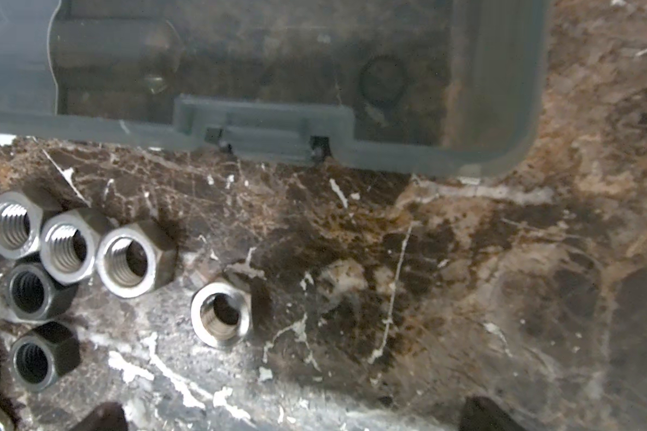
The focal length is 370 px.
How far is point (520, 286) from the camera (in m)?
0.116
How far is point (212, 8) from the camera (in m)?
0.130
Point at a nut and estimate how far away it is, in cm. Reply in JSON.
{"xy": [141, 236], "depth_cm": 12.5}
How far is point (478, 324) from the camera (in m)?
0.119
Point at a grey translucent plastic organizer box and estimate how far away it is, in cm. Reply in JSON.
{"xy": [272, 22], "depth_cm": 12.6}
